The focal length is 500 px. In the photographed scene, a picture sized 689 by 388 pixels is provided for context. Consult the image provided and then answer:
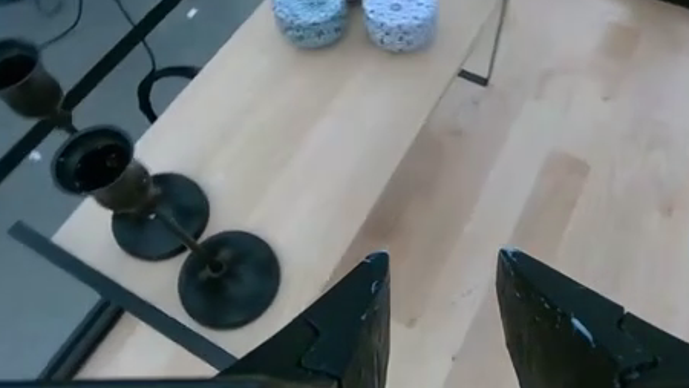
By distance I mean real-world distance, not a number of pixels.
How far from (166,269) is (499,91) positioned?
0.416m

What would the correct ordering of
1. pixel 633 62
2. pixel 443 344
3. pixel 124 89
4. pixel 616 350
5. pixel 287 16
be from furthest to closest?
pixel 124 89 > pixel 633 62 > pixel 443 344 > pixel 287 16 > pixel 616 350

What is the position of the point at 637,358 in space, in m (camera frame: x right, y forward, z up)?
(0.036, 0.058, -0.020)

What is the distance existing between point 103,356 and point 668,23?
75.2cm

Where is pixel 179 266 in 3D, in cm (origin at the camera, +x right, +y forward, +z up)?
(-11.4, 36.0, -5.0)

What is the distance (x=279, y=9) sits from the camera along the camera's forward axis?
0.411 meters

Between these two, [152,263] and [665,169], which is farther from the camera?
[665,169]

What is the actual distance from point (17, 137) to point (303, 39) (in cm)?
163.5

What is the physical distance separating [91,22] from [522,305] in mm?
2169

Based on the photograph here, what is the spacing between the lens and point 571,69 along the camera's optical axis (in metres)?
0.579

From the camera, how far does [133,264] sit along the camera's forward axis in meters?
0.364

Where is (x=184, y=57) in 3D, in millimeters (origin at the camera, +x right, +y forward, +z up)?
(-559, 1798, 482)

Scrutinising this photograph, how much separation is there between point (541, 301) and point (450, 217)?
442mm

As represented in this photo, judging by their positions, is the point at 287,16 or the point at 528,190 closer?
the point at 287,16

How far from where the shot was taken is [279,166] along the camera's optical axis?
38.9cm

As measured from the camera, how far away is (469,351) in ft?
1.481

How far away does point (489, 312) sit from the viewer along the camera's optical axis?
465mm

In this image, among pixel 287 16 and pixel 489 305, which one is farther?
pixel 489 305

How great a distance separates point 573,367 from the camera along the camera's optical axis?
0.222 ft

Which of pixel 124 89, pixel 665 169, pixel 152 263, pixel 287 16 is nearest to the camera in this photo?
pixel 152 263

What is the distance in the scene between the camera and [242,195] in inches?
14.99

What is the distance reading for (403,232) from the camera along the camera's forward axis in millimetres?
510

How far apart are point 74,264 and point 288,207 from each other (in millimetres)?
147
